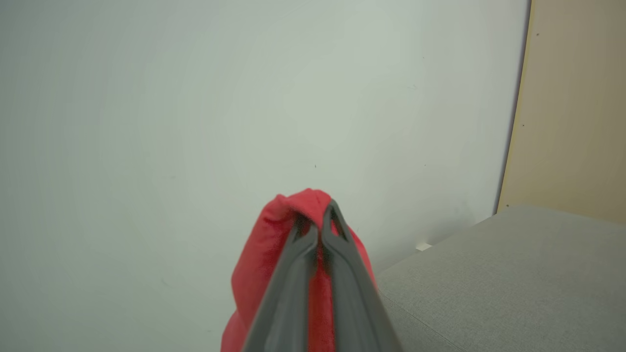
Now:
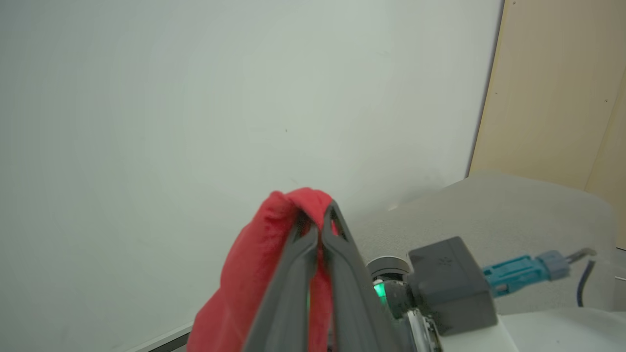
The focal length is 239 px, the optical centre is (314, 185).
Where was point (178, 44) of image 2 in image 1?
[216, 80]
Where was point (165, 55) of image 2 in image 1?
[201, 90]
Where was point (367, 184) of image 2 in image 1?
[394, 219]
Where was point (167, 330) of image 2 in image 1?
out of view
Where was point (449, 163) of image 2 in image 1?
[477, 197]
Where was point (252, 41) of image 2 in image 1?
[287, 78]
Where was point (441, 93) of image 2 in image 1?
[468, 126]
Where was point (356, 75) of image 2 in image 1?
[385, 110]
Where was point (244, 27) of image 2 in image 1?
[280, 64]
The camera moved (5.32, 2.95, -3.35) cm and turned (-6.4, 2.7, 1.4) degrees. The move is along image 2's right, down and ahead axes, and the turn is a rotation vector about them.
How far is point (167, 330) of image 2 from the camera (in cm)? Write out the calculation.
Match in image 1: out of view, so can't triangulate
Depth ≈ 65.1 cm
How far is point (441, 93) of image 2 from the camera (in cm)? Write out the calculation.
Match in image 1: (468, 126)
Lens distortion: small
Corrected for the turn = (468, 126) rotated by (6.4, -2.7, -1.4) degrees = (456, 95)
Parallax in x = 456 - 441 = 15 px
Pixels from centre = 456 - 314 = 142 px
Depth = (focal length · move right - pixels from centre · move ahead) / parallax = (239 · 5.32 - 142 · (-3.35)) / 15 = (1271.48 - (-475.7)) / 15 = 1747.18 / 15 = 116.5 cm
